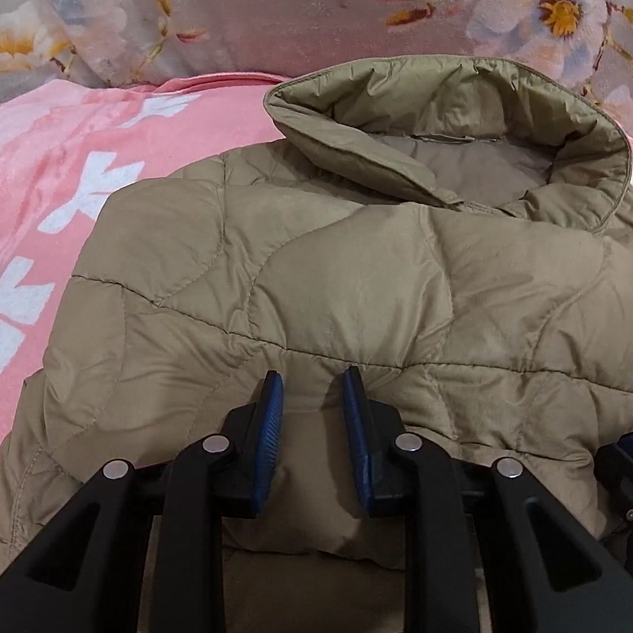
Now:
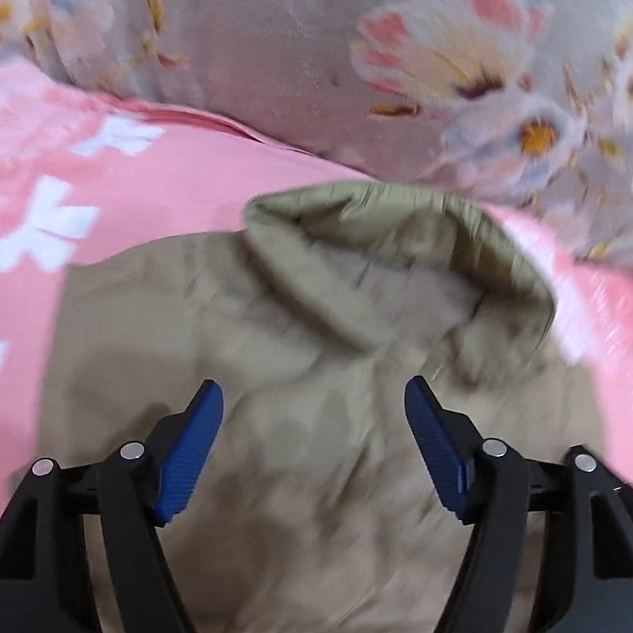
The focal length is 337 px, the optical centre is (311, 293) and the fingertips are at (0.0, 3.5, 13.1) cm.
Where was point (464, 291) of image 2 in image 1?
[531, 159]
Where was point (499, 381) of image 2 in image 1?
[592, 225]
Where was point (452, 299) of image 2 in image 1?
[519, 167]
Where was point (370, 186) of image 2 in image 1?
[392, 61]
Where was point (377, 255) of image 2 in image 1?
[425, 134]
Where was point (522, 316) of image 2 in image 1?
[598, 162]
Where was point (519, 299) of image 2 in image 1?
[587, 143]
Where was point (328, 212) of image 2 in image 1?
[355, 90]
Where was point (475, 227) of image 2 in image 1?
[514, 79]
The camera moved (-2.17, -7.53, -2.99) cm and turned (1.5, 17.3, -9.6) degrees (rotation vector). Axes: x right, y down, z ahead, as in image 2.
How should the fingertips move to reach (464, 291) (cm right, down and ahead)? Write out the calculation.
Match in image 1: (531, 159)
Lens distortion: too large to triangulate
Depth by eye ≈ 29.0 cm
Right of the camera ≈ 14.2 cm
Down from the camera ≈ -0.2 cm
Offset = (right, down, depth) - fingertips = (14.2, -0.2, 29.0) - (0.0, 3.5, 13.1) = (14.2, -3.7, 15.9) cm
Would the fingertips close on that exact spot? no
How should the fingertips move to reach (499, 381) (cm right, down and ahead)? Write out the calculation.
Match in image 1: (592, 225)
Lens distortion: too large to triangulate
Depth by eye ≈ 22.0 cm
Right of the camera ≈ 14.2 cm
Down from the camera ≈ 6.7 cm
Offset = (right, down, depth) - fingertips = (14.2, 6.7, 22.0) - (0.0, 3.5, 13.1) = (14.2, 3.2, 8.9) cm
Would the fingertips close on that exact spot? no
